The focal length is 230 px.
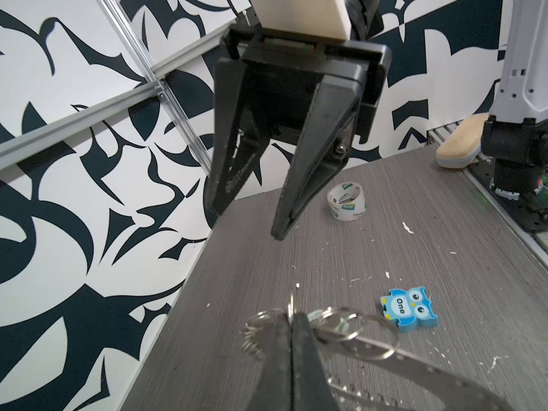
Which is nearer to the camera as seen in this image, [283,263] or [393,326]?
[393,326]

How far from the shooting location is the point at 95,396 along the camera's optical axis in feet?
1.49

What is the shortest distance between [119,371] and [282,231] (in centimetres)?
56.4

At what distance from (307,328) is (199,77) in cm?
76.2

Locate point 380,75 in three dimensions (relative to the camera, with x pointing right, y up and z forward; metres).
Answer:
(0.058, 0.066, 0.118)

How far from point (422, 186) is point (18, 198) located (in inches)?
30.63

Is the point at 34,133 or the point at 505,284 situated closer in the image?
the point at 505,284

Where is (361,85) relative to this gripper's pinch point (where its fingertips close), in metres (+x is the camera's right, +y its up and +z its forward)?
(0.038, 0.104, 0.015)

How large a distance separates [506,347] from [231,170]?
0.38m

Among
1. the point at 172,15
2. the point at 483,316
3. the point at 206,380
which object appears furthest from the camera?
the point at 172,15

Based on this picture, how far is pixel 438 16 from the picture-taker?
50.8 centimetres

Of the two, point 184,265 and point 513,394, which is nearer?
point 513,394

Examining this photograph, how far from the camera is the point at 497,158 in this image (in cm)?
36.1

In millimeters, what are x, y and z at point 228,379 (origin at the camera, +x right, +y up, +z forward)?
(-73, -268, 396)

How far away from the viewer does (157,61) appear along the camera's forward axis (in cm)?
68.8

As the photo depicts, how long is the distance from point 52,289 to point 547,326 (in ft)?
2.42

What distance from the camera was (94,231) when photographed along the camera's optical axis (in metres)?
0.51

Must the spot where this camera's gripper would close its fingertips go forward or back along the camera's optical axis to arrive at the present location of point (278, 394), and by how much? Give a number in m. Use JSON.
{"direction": "back", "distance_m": 0.037}

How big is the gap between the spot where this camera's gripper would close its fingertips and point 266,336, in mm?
14

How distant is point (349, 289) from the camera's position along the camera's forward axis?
0.41 m

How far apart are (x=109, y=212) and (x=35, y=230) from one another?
4.83 inches

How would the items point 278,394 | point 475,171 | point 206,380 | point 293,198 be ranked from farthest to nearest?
point 475,171, point 206,380, point 293,198, point 278,394

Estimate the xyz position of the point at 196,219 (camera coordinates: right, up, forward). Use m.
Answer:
(-0.248, -0.039, 0.769)

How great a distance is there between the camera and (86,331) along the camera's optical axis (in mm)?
461

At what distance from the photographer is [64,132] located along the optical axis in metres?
0.46

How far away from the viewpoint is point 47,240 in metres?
0.44

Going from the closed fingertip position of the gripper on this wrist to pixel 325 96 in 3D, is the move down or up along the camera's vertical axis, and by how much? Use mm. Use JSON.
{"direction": "up", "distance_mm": 98}
